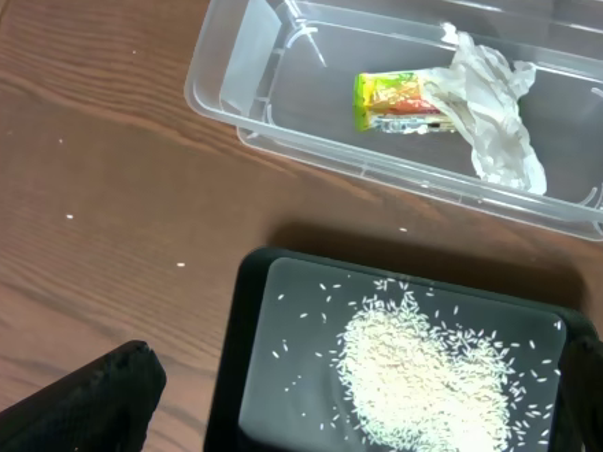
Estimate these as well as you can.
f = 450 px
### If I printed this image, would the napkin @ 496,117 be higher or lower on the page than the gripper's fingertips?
higher

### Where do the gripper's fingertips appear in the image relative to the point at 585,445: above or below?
above

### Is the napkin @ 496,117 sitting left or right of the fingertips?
right

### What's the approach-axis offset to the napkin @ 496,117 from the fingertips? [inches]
9.6

